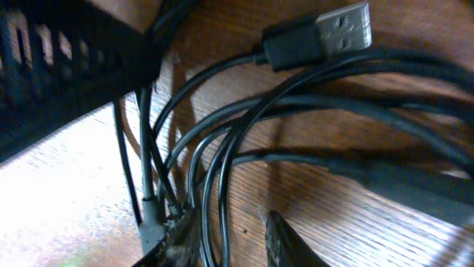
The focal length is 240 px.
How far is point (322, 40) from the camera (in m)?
0.073
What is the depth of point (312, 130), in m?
0.086
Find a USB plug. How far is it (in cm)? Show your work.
Pixel: (301, 41)
Endpoints: (312, 14), (323, 59)
Span in the image = √((323 - 312)² + (59 - 14)²) = 46 px
Physical span ≈ 1.4 cm
Distance = focal length · physical span / span in the image = 240 · 1.4 / 46 = 7.3 cm
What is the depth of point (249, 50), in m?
0.089
